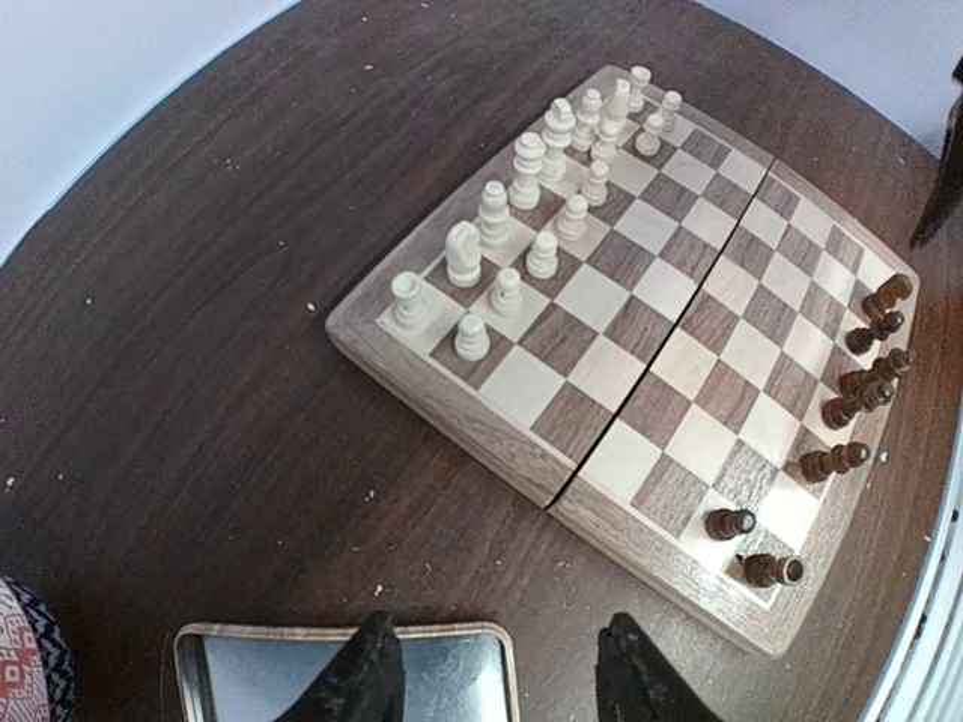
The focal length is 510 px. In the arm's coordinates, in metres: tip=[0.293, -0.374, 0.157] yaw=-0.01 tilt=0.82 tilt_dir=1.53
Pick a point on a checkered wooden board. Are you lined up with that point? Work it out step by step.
Checkered wooden board: pixel (623, 357)
Where the gripper would land, going straight down: (488, 601)
Offset right in the image ≈ 0.065 m
Offset up in the image ≈ 0.116 m
Image right, in the arm's axes = (cos(yaw), sin(yaw)) = (cos(-0.01), sin(-0.01)) = (1.000, -0.010)
Image up, in the arm's axes = (-sin(yaw), cos(yaw)) = (0.010, 1.000)
Move = offset right × image right + offset up × image up = 0.065 × (1.000, -0.010) + 0.116 × (0.010, 1.000) = (0.066, 0.115) m
Target = tip + move = (0.293, -0.374) + (0.066, 0.115) = (0.359, -0.259) m
Length of the move = √(0.066² + 0.115²) = 0.133 m
Lined up (within 0.02 m)? 0.133 ≥ 0.02, so no
